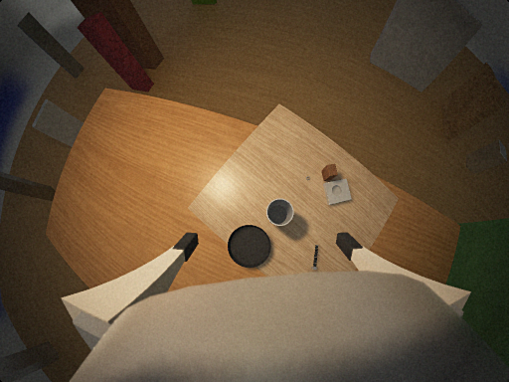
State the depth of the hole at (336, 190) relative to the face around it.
~0.01 m.
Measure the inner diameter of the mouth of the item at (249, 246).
~0.11 m.
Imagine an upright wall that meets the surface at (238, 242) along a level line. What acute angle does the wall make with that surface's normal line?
~0 deg.
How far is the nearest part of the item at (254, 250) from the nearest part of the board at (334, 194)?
~0.18 m.
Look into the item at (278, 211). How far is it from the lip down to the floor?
~0.09 m.
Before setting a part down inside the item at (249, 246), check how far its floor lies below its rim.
~0.02 m.
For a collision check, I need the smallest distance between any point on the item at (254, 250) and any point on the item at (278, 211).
~0.03 m.
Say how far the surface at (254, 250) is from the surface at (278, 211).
~0.12 m.
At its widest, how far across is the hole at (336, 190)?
~0.03 m.
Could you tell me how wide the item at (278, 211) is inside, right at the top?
~0.06 m.
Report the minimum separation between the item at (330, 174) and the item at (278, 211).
~0.13 m.
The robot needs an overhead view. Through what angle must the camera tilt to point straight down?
~11 deg.
